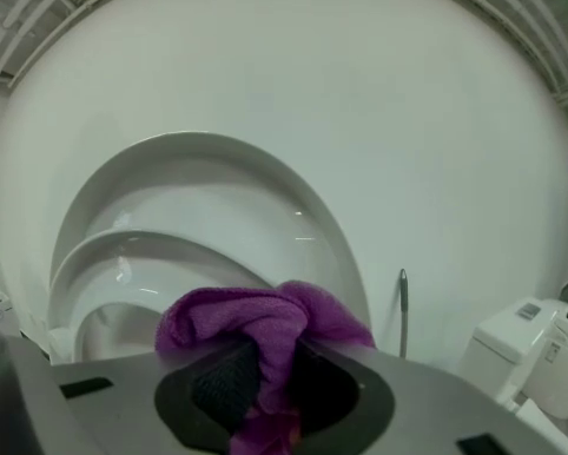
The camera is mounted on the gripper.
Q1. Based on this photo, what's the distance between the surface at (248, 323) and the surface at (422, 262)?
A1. 0.58 m

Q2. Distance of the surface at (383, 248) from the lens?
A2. 0.46 m

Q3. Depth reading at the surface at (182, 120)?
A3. 0.37 m

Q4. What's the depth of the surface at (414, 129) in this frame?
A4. 0.45 m

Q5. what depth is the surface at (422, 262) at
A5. 0.46 m

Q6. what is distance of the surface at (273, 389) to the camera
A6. 0.08 m

